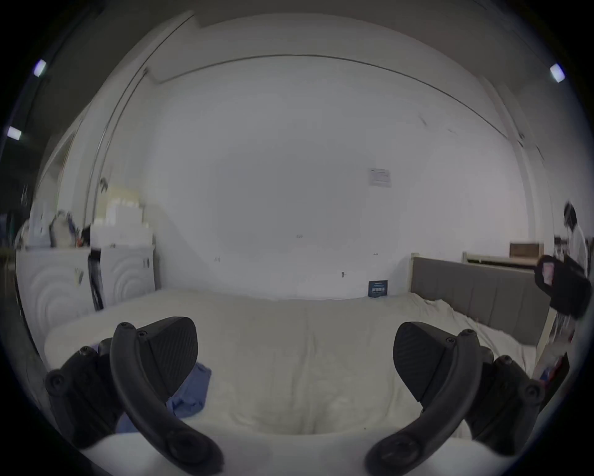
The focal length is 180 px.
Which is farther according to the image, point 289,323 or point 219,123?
point 219,123

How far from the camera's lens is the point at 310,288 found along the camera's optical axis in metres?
1.282

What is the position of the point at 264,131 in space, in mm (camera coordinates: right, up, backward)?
(-280, 896, -1277)

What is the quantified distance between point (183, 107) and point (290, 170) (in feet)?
4.816

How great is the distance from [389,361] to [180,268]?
156.4cm

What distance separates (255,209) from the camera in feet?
4.204

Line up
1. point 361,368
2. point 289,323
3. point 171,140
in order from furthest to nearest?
1. point 171,140
2. point 289,323
3. point 361,368

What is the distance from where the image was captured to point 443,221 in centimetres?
130.1

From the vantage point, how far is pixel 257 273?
4.196ft

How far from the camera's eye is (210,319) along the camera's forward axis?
67.4 cm

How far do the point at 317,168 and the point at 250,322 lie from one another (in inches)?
45.15

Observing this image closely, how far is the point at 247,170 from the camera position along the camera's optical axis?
127.9 centimetres

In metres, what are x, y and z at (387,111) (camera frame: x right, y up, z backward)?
(0.899, 1.270, -1.297)

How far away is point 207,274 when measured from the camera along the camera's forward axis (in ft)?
4.181

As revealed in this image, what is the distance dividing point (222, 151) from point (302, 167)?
27.38 inches

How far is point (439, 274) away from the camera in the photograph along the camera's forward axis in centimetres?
87.2

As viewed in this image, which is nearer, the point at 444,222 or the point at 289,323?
the point at 289,323

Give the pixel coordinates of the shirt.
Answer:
(192,391)
